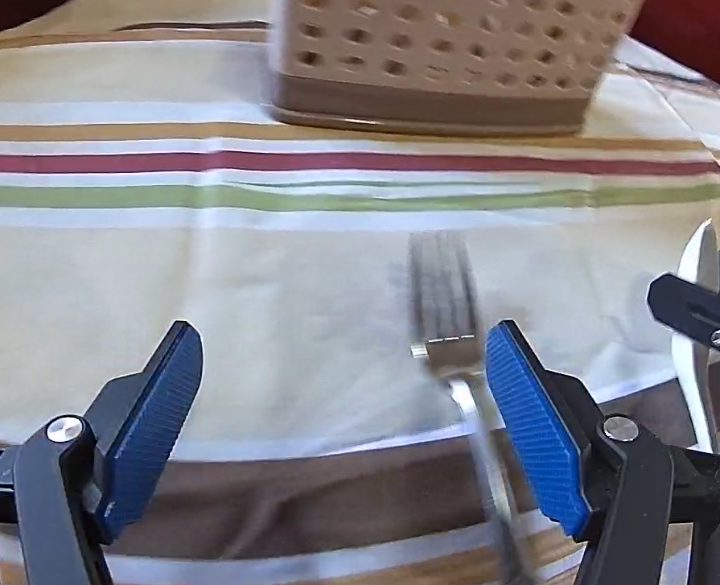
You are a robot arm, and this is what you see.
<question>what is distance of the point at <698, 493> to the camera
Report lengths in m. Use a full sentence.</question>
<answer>The point at <698, 493> has a depth from the camera of 0.067 m.</answer>
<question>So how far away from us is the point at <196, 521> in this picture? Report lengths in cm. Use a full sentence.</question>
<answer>Relative to the camera, the point at <196, 521> sits at a depth of 12.2 cm.</answer>
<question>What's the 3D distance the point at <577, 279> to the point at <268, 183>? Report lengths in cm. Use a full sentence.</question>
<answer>In the real scene, the point at <577, 279> and the point at <268, 183> are separated by 13.3 cm, point to point.</answer>
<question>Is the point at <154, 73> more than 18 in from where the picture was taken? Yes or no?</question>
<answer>No</answer>
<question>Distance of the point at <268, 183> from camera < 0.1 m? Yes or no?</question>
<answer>No</answer>
